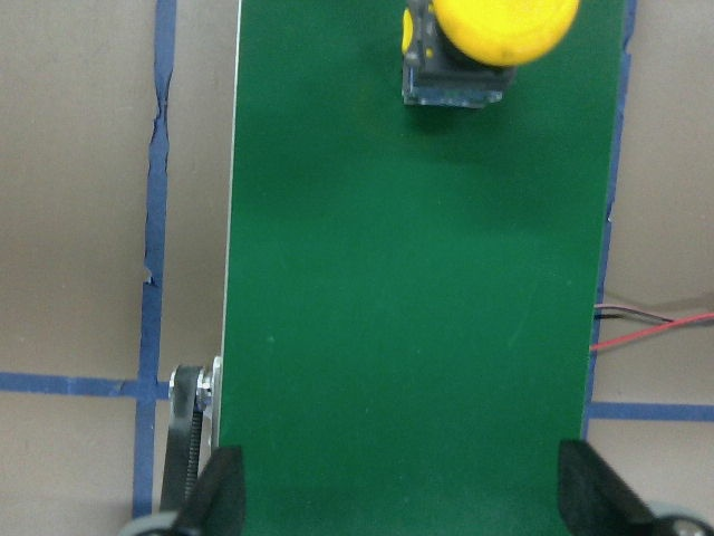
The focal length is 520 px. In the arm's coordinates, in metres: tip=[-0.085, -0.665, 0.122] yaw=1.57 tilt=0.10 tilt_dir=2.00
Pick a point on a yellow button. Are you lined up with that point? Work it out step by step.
Yellow button: at (497, 32)
Going straight down, the gripper lands at: (378, 406)
Error right in the image: about 0.027 m
Error up in the image: about 0.124 m
Image right, in the arm's axes = (cos(yaw), sin(yaw)) = (cos(1.57), sin(1.57)) = (0.001, 1.000)
Image up, in the arm's axes = (-sin(yaw), cos(yaw)) = (-1.000, 0.001)
Move = error right * image right + error up * image up = 0.027 * (0.001, 1.000) + 0.124 * (-1.000, 0.001) = (-0.124, 0.027) m
Target = tip + move = (-0.085, -0.665) + (-0.124, 0.027) = (-0.209, -0.638) m
Distance to move = sqrt((-0.124)^2 + 0.027^2) = 0.127 m
Lined up (within 0.02 m)? 0.127 >= 0.02, so no
